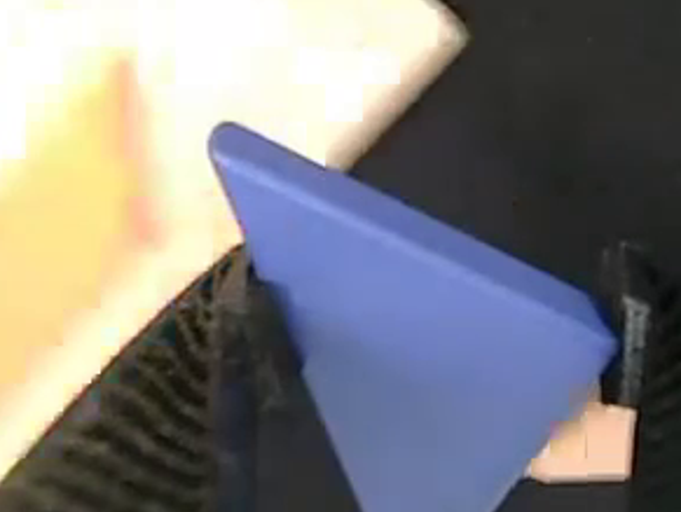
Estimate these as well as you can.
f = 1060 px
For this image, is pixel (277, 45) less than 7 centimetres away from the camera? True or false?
False.
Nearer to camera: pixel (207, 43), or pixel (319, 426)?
Pixel (207, 43).
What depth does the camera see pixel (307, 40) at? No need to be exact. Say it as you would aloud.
Sixteen centimetres.
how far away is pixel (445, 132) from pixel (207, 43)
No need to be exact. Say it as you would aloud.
Four centimetres.
